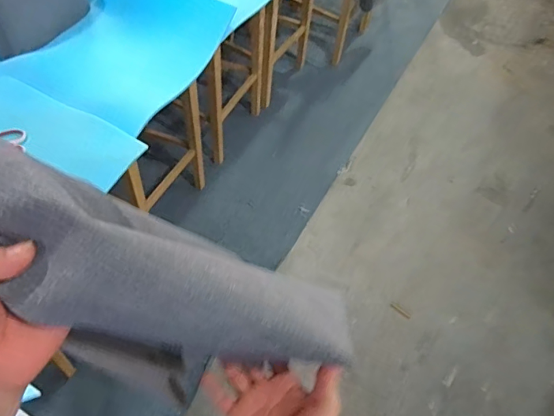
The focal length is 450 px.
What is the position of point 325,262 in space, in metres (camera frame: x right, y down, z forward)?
(0.188, 0.215, 1.773)

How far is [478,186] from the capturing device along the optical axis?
6.510 feet

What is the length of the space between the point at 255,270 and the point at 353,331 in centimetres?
129.9

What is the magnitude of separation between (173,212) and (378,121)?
1.090 metres

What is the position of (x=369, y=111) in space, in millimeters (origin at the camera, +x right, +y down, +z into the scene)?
(450, -469, 2294)

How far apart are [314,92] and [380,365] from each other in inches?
55.38

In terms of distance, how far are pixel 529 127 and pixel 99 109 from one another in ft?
6.699

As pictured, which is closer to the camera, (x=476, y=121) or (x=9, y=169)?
(x=9, y=169)

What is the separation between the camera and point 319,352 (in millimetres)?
423

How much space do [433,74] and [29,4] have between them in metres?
1.975

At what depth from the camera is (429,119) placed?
2.280 m

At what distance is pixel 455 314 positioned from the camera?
1.655 meters

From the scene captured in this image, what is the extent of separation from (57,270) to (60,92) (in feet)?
3.285

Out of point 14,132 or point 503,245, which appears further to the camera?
point 503,245

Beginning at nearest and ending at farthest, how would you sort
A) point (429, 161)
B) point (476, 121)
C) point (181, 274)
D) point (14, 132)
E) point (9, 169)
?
point (9, 169)
point (181, 274)
point (14, 132)
point (429, 161)
point (476, 121)

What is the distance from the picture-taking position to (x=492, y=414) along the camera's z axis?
1503 mm

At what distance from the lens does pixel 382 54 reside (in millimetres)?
2615

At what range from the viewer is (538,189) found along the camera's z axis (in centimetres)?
210.5

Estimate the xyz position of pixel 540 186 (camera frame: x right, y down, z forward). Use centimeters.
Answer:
(118.6, -9.1, 211.6)

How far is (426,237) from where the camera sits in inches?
72.82

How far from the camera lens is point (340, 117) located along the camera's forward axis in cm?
227.5

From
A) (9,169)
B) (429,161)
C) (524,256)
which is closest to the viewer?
(9,169)
